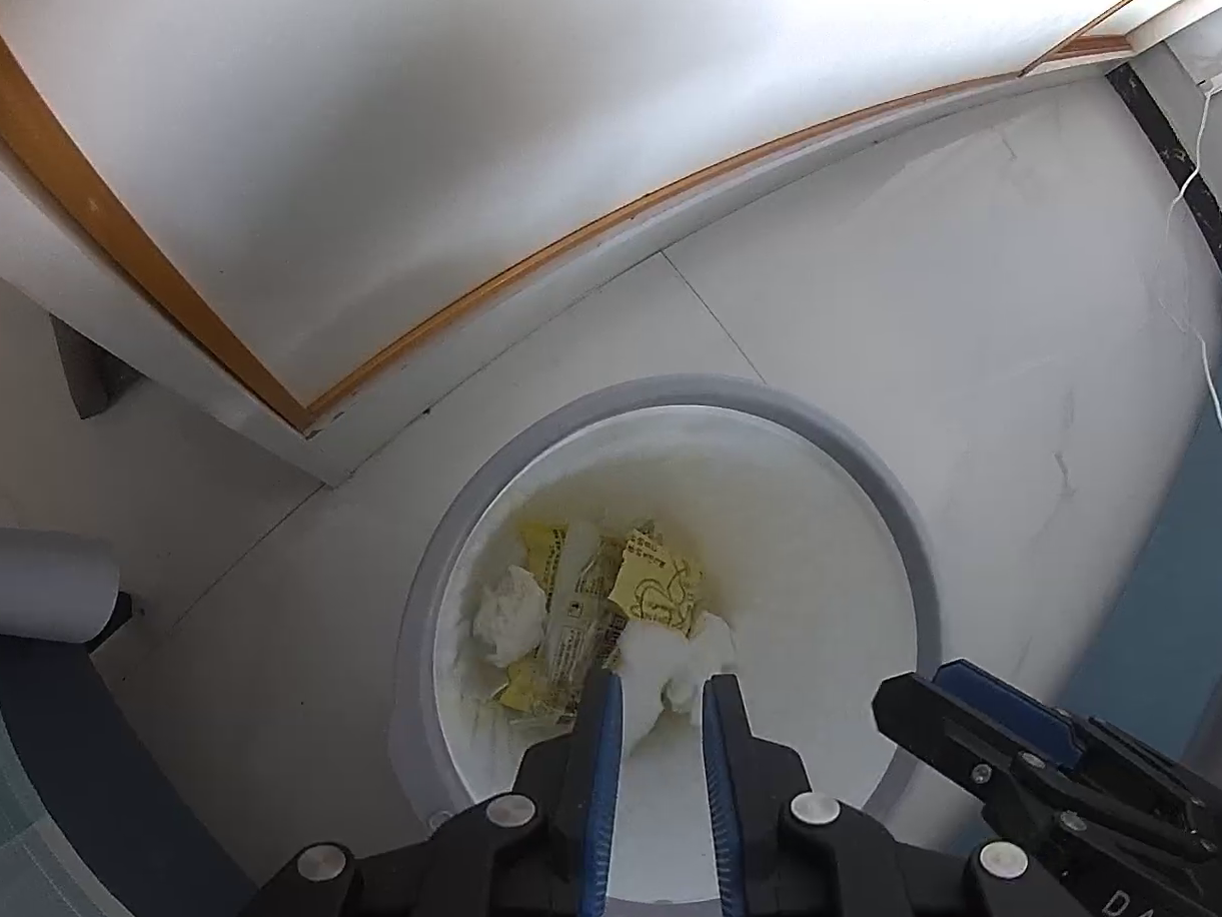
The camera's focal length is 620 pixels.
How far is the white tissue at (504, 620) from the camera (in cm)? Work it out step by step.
Real size ≈ 4.7 cm
Edge pixels: (480, 642), (541, 590)
Apparent size = √((541 - 480)² + (642 - 590)²) = 80 px
Distance from the camera = focal length × real size / apparent size = 620 × 4.7 / 80 = 36.4 cm
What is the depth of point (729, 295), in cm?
43.8
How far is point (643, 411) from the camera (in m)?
0.20
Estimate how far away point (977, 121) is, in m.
0.54
